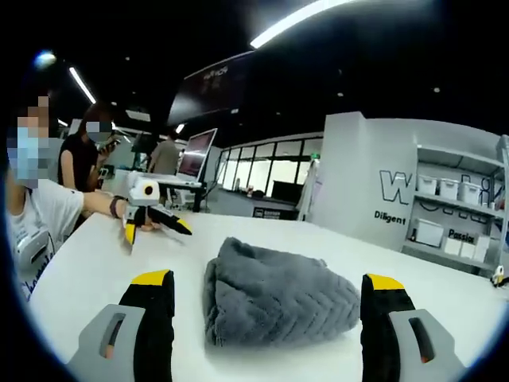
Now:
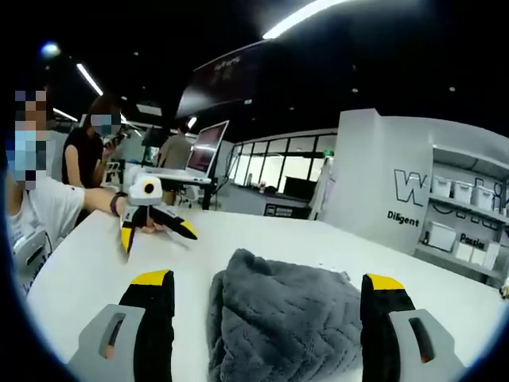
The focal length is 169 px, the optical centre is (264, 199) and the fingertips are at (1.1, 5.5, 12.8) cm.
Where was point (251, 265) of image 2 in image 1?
[238, 249]
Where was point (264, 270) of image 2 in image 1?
[249, 254]
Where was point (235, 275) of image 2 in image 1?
[226, 257]
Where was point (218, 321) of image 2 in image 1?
[212, 293]
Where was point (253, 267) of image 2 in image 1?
[240, 251]
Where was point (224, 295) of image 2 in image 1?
[217, 272]
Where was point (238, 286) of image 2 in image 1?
[227, 264]
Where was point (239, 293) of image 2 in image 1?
[229, 269]
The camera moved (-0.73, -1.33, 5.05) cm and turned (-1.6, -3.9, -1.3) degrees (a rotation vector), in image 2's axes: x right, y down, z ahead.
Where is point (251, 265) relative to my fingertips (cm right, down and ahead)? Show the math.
Same point in image 1: (238, 249)
Lens distortion: small
Corrected for the turn = (238, 249) rotated by (1.6, 3.9, 1.3) degrees = (249, 243)
Disparity in y = 243 - 265 = -22 px
Pixels from centre = 243 - 199 = 44 px
Depth = (focal length * move down - pixels from centre * move ahead) / disparity = (169 * (-1.33) - 44 * 5.05) / (-22) = (-224.77 - 222.2) / (-22) = -446.97 / (-22) = 20.3 cm
Right of the camera: about -1.6 cm
Down from the camera: about 8.4 cm
Offset = (right, down, depth) - fingertips = (-1.6, 8.4, 20.3) - (1.1, 5.5, 12.8) = (-2.7, 2.9, 7.5) cm
Would closing now pinch that exact spot? no
